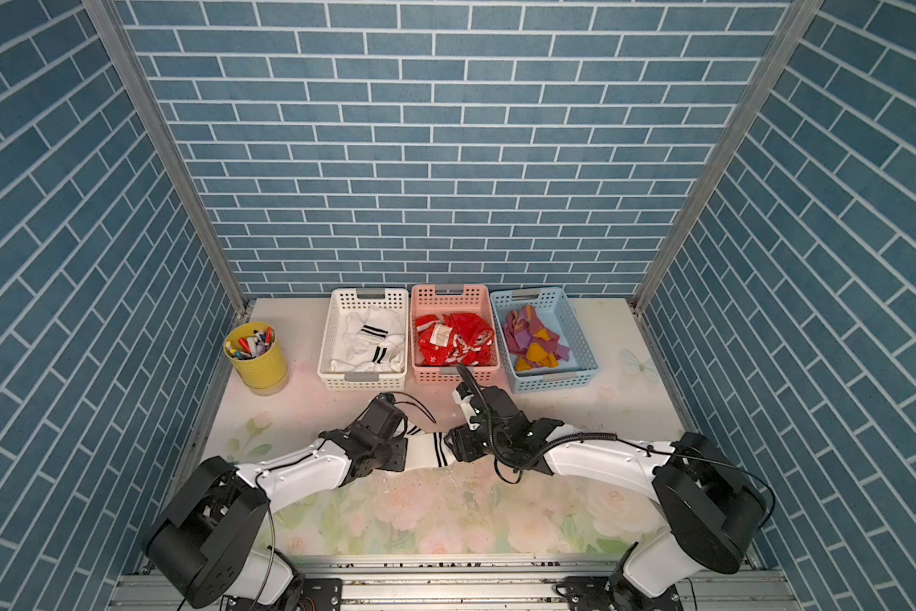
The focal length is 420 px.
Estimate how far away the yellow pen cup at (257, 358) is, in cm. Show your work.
Physical size: about 10.7 cm
Opposite edges: (236, 369), (278, 348)
Size in the image = sqrt((278 - 236)^2 + (369 - 348)^2) = 47 px
Distance from the camera = focal length * physical size / size in the image = 420 * 10.7 / 47 = 95.6 cm
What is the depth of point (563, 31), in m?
0.752
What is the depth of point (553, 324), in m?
1.187
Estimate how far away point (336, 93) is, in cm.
82.9
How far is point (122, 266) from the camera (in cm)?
78.3
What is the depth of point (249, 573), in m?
0.538
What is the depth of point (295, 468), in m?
0.538
